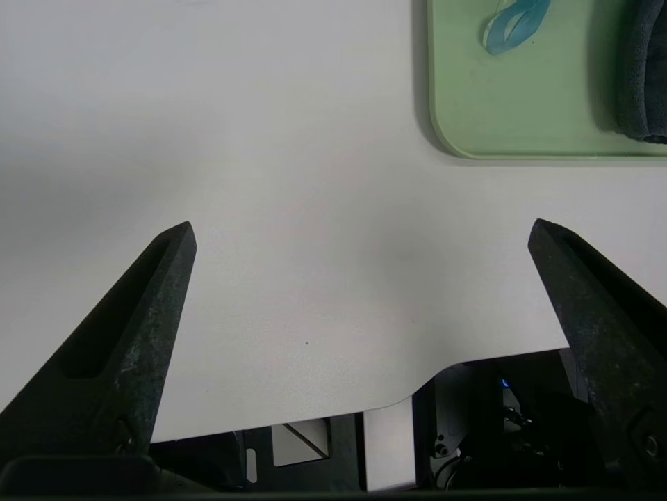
Of the spot at (26,300) and the spot at (638,97), the more distant from the viewpoint is the spot at (638,97).
The range from the camera to the spot at (593,300) is 9.5 cm.
The camera depth at the spot at (420,352) is 31.5 cm.
Relative to the camera, the spot at (495,269) sits at a depth of 32.7 cm.
